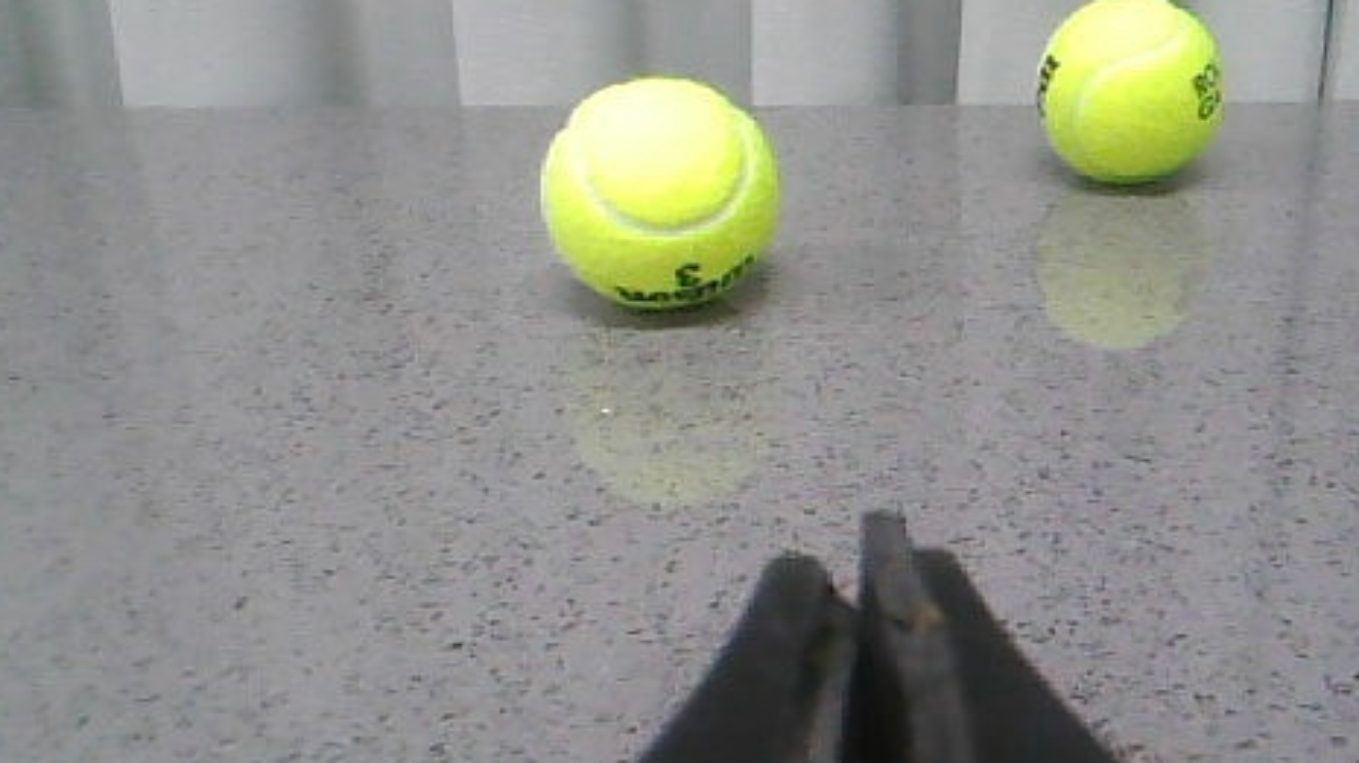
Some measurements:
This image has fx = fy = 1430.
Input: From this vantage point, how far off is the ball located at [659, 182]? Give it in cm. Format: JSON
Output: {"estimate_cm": 40}
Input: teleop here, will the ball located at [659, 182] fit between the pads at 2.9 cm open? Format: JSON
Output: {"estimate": false}
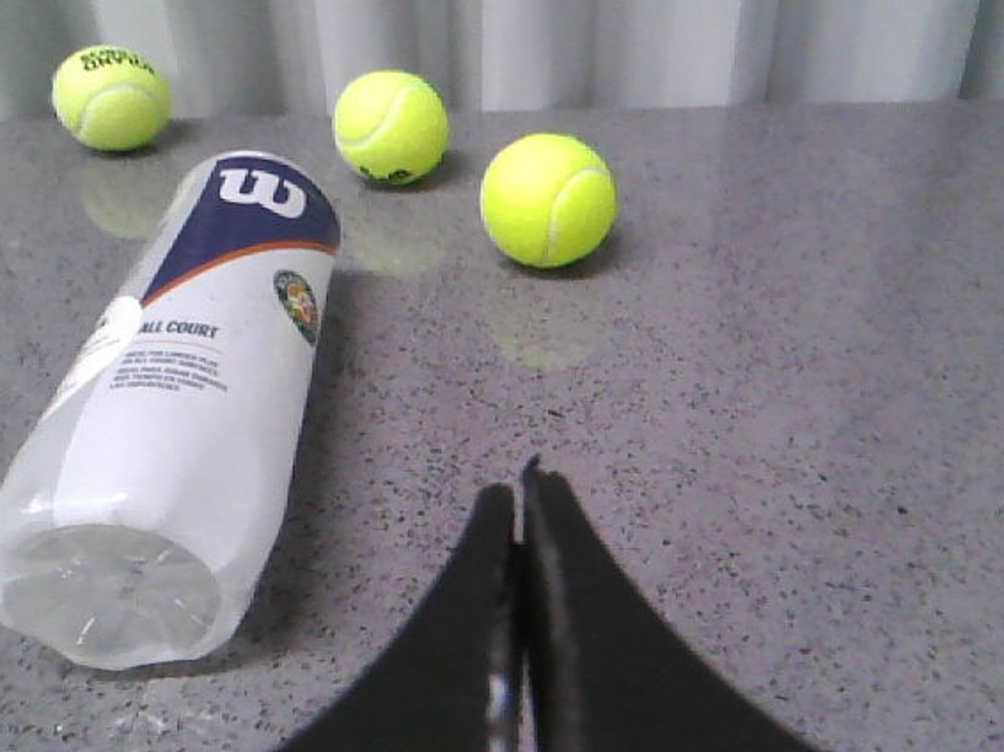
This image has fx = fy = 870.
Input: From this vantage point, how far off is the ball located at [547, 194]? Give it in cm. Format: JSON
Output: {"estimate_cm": 41}
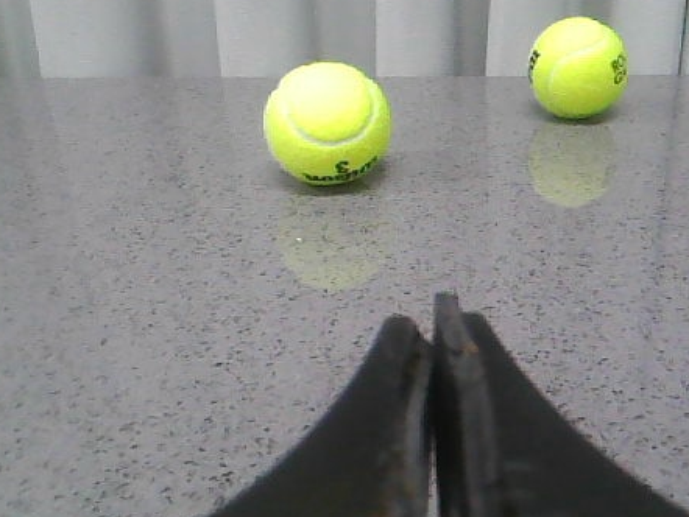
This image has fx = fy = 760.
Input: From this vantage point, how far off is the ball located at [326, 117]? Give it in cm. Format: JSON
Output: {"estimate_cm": 40}
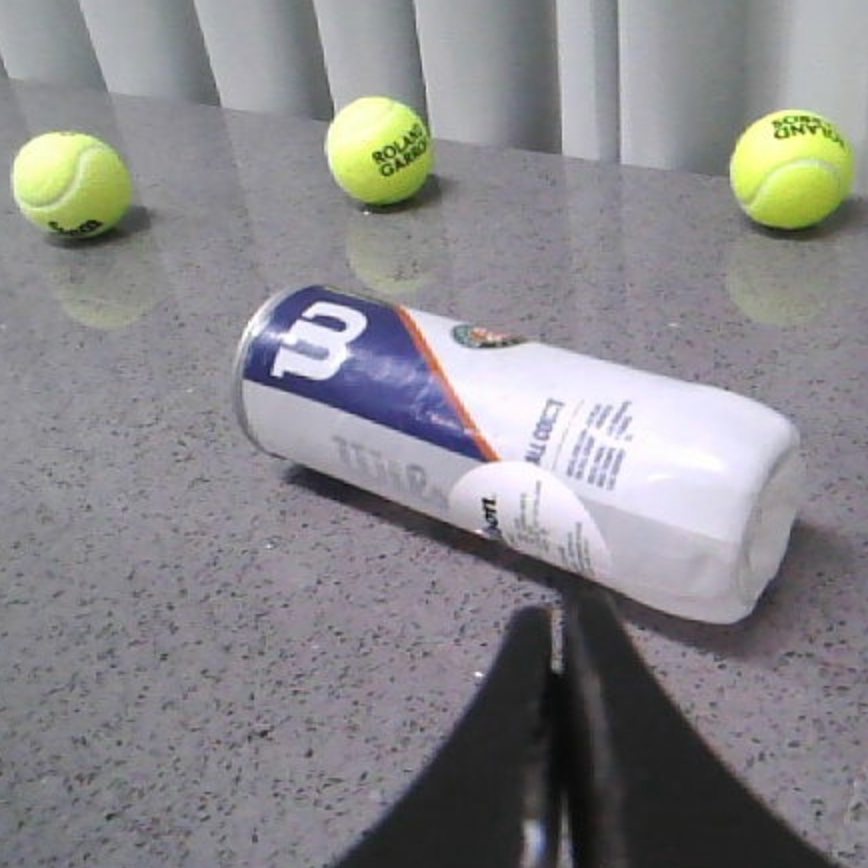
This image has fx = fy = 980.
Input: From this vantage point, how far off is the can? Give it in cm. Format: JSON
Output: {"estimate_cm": 29}
